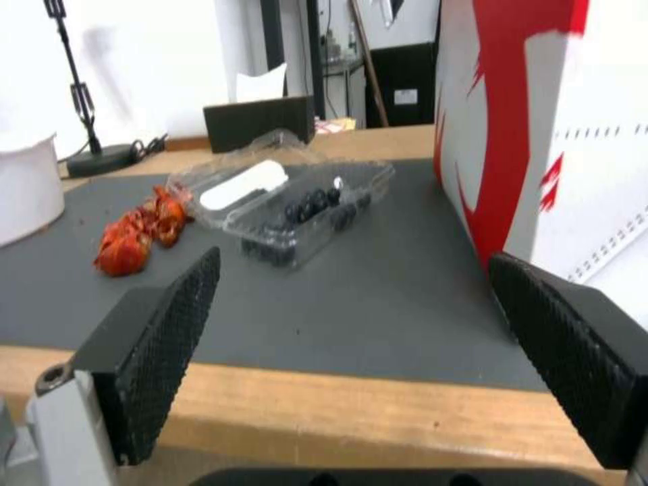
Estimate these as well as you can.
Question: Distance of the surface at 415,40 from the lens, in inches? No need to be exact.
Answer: 94 inches

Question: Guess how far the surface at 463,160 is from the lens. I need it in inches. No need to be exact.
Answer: 11 inches

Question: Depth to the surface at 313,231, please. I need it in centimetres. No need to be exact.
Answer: 33 centimetres

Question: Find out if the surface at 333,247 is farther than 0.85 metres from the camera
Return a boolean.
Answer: false

